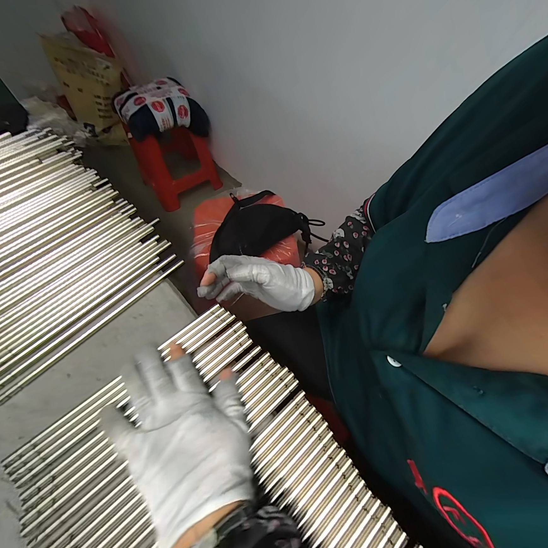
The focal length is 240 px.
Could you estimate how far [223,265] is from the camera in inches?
11.40

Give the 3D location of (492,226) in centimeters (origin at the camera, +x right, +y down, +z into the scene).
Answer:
(12.8, -2.8, 13.9)

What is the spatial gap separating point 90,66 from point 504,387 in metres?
1.89

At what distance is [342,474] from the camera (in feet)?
0.66

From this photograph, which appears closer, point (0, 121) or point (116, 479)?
point (116, 479)

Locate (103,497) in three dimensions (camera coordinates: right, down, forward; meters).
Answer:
(-0.143, 0.187, 0.199)

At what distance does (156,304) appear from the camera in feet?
0.97

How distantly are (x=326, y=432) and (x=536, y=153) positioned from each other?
0.24 meters

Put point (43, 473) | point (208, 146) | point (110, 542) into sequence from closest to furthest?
point (110, 542) → point (43, 473) → point (208, 146)

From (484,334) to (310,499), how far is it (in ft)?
0.60

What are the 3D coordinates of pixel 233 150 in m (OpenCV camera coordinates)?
(-0.240, -0.725, 1.394)

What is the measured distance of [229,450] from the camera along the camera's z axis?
0.18m

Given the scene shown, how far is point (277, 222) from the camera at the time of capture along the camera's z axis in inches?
25.92

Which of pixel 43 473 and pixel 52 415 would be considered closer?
pixel 43 473

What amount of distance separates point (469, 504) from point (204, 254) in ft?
2.04

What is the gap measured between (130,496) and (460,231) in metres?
0.32

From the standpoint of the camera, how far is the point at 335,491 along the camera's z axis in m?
0.20

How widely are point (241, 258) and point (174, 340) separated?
12.0 cm

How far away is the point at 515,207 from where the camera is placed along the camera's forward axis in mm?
131

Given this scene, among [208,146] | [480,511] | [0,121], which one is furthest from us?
[208,146]

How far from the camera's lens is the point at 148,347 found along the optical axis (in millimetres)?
250

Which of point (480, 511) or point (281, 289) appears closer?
point (480, 511)

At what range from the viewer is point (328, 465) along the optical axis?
0.20 m
